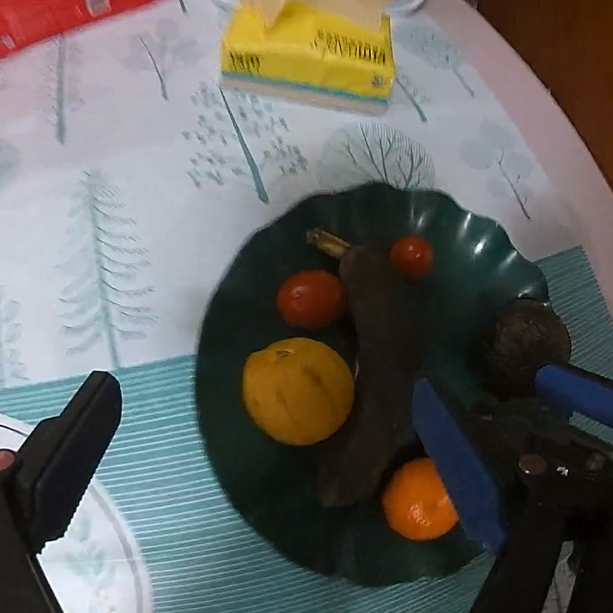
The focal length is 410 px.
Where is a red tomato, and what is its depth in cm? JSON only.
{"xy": [310, 299], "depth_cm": 21.5}
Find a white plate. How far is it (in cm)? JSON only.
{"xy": [95, 569], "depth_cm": 17.2}
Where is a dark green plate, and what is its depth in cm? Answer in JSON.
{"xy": [265, 479], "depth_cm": 18.7}
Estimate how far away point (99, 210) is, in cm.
26.1
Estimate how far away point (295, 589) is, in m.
0.18
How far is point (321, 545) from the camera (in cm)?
17.2
